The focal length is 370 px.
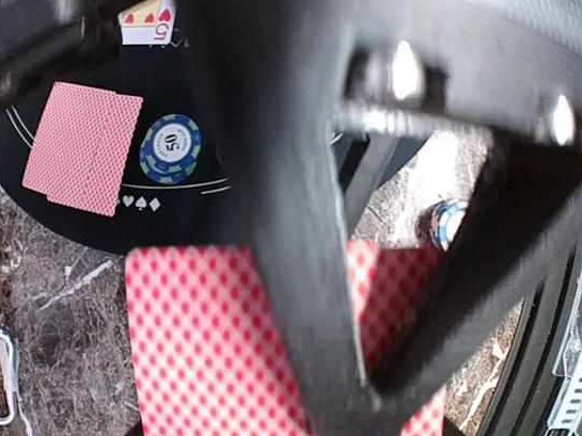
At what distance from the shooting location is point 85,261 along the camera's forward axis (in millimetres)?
247

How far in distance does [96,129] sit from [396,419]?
26.1 centimetres

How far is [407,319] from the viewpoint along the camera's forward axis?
0.203ft

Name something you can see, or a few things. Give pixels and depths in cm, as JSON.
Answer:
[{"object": "deck", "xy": [207, 373], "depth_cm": 6.3}]

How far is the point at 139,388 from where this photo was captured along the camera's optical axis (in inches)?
2.50

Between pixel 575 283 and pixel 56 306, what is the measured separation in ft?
1.428

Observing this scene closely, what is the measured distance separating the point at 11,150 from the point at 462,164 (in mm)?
367

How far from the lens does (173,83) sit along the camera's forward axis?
0.249 meters

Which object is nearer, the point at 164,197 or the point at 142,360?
the point at 142,360

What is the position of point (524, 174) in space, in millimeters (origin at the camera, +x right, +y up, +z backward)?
(36, 7, -48)

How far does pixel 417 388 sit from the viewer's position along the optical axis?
0.179ft

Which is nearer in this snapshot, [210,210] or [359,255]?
[359,255]

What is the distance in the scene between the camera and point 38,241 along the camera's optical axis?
247 mm

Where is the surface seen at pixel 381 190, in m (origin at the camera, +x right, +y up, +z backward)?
(0.063, 0.019, -0.251)

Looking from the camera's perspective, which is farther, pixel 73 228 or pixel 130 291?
pixel 73 228

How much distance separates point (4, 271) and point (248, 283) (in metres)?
0.302

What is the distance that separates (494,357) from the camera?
0.814 feet

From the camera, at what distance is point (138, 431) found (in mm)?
69
